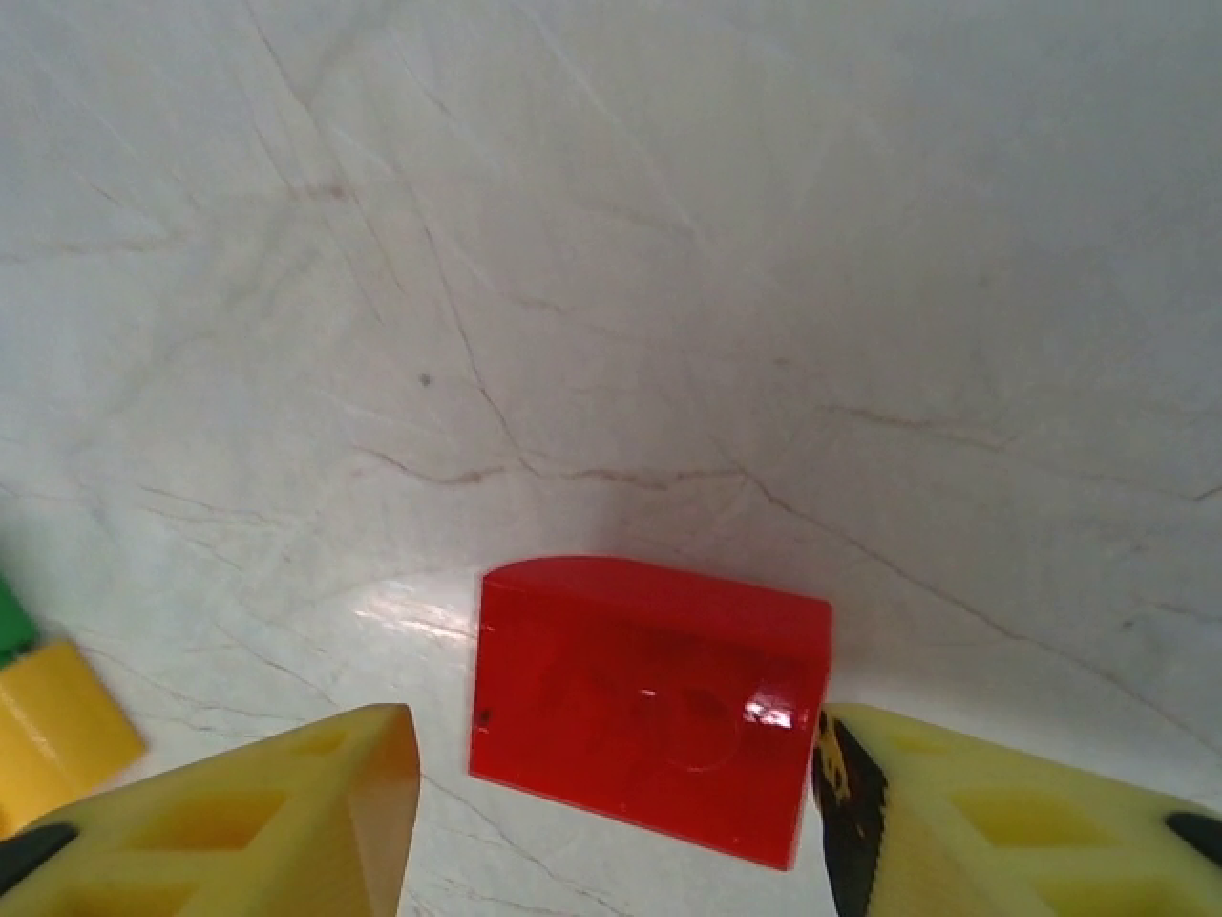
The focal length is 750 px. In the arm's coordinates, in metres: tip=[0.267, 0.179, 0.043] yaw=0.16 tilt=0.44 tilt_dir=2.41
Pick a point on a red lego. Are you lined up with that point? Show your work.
Red lego: at (650, 707)
Spot straight below the gripper: (634, 710)
Gap right in the image: about 0.002 m
Gap up in the image: about 0.001 m
Image right, in the arm's axes = (cos(yaw), sin(yaw)) = (cos(0.16), sin(0.16)) = (0.987, 0.159)
Image up, in the arm's axes = (-sin(yaw), cos(yaw)) = (-0.159, 0.987)
Move = gap right * image right + gap up * image up = 0.002 * (0.987, 0.159) + 0.001 * (-0.159, 0.987) = (0.002, 0.001) m
Target = tip + move = (0.267, 0.179) + (0.002, 0.001) = (0.269, 0.180) m
Length of the move = sqrt(0.002^2 + 0.001^2) = 0.002 m
Lined up (within 0.02 m)? 0.002 < 0.02, so yes
